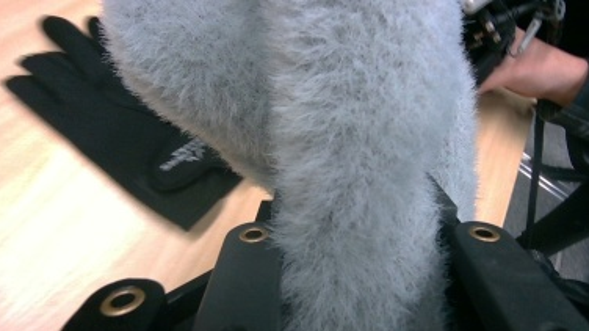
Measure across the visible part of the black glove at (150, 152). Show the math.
True size ≈ 18.0 cm
Endpoints: (51, 52), (208, 210)
Size in the image = √((208 - 51)² + (210 - 52)²) = 223 px
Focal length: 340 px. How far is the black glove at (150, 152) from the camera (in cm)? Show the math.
Depth = focal length · true size / size in the image = 340 · 18.0 / 223 = 27.4 cm
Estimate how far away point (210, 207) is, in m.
0.268
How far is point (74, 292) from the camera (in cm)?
22.1
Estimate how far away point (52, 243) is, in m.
0.229
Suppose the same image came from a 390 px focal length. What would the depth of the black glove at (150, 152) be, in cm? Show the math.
Depth = focal length · true size / size in the image = 390 · 18.0 / 223 = 31.5 cm
